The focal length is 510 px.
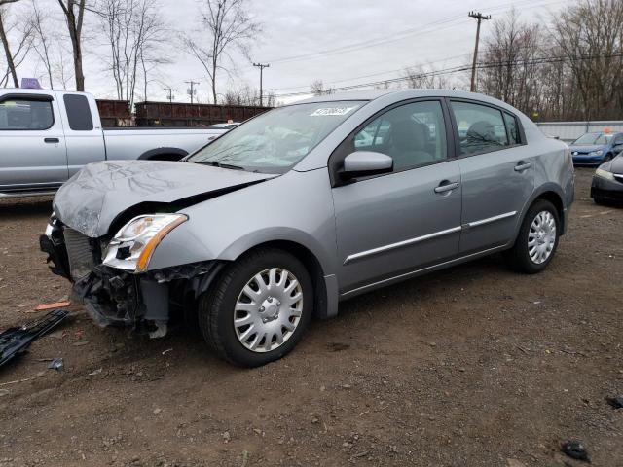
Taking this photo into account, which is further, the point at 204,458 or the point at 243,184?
the point at 243,184

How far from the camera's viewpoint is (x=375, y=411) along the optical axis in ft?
8.57

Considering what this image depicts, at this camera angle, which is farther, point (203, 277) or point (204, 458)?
point (203, 277)

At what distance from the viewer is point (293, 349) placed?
10.6 ft

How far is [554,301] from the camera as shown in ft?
13.6

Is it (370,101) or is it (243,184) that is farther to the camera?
(370,101)

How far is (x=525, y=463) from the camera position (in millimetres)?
2223

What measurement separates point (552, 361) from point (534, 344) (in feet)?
0.76

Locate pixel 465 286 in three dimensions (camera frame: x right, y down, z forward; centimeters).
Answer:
(139, 48, 454)

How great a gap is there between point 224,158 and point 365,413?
2128 mm

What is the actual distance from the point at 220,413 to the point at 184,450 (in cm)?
32

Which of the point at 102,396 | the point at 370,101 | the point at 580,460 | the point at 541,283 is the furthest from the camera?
the point at 541,283

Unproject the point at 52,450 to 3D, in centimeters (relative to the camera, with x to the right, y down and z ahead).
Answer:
(-118, 99, 231)

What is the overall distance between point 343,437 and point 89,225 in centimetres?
179

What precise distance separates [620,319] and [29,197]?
10.2 meters

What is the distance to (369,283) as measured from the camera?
3.52 meters

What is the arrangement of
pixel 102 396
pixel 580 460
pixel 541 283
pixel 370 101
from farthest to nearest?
pixel 541 283 > pixel 370 101 > pixel 102 396 > pixel 580 460

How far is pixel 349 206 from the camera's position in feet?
10.7

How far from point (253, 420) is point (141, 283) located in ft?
3.03

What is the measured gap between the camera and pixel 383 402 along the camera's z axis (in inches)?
106

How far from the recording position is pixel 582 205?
378 inches

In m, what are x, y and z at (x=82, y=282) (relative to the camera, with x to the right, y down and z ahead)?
(-1.39, 0.30, 3.06)

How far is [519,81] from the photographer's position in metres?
46.5
